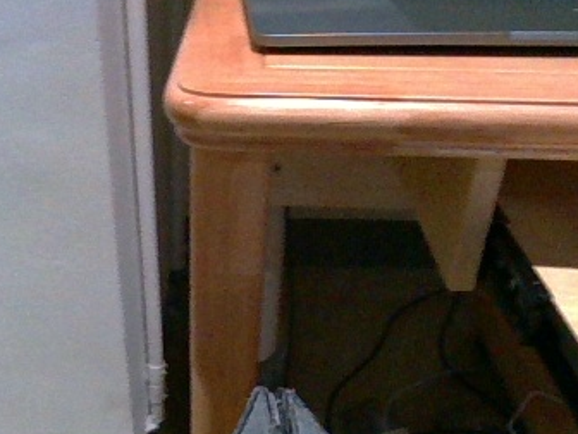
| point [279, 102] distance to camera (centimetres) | 30.4 |
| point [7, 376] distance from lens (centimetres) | 75.6 |
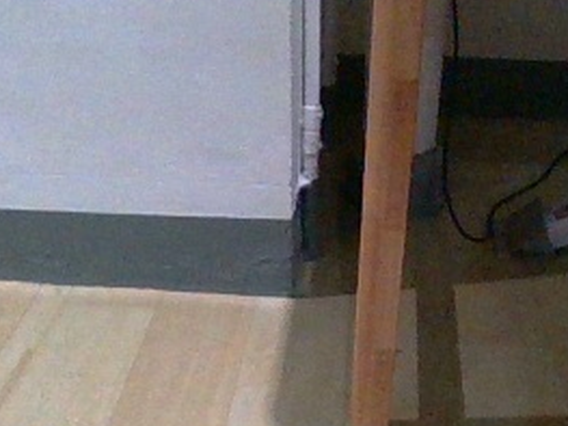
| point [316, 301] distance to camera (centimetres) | 107.2 |
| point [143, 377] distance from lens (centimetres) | 94.6 |
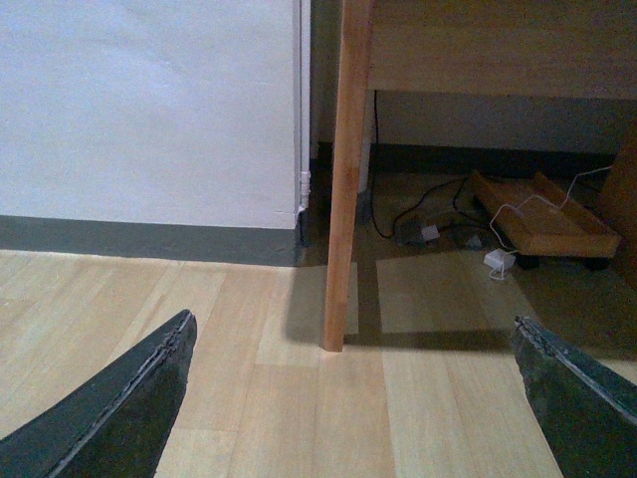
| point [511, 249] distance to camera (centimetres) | 110.2 |
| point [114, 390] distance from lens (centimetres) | 7.1 |
